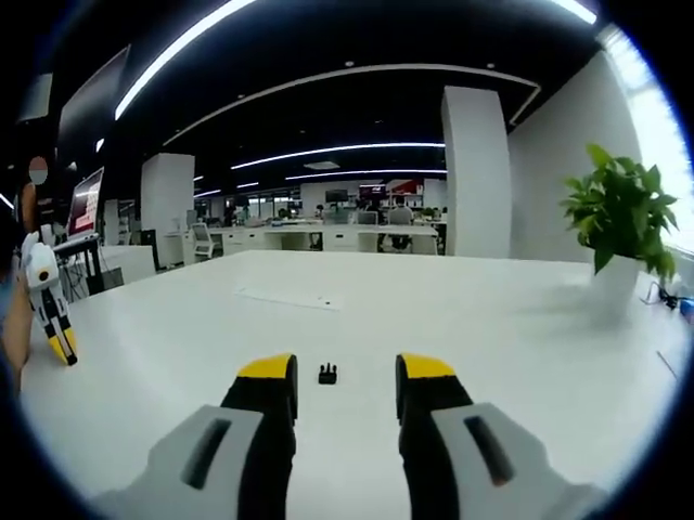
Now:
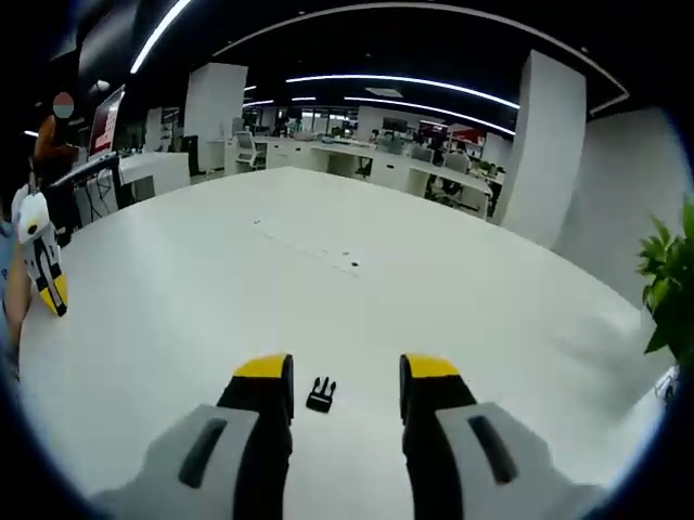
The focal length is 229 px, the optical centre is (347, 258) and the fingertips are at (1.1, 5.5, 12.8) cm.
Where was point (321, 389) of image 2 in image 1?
[326, 370]
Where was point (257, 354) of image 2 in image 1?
[259, 357]
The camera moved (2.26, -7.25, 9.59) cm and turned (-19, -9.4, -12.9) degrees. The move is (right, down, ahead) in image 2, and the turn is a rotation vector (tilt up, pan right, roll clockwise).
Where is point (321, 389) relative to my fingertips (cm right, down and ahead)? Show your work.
Same point in image 1: (326, 370)
Lens distortion: significant, but it mostly cancels in the depth
With the camera's turn undone = (326, 370) rotated by (19, 9.4, 12.9) degrees = (350, 284)
Disparity in y = 284 - 389 = -105 px
Pixels from centre = 284 - 258 = 26 px
Depth = (focal length * move down - pixels from centre * move ahead) / disparity = (229 * (-7.25) - 26 * 9.59) / (-105) = (-1660.25 - 249.34) / (-105) = -1909.59 / (-105) = 18.2 cm
Right of the camera ≈ -2.3 cm
Down from the camera ≈ 11.8 cm
Offset = (right, down, depth) - fingertips = (-2.3, 11.8, 18.2) - (1.1, 5.5, 12.8) = (-3.4, 6.3, 5.4) cm
Between the fingers? no
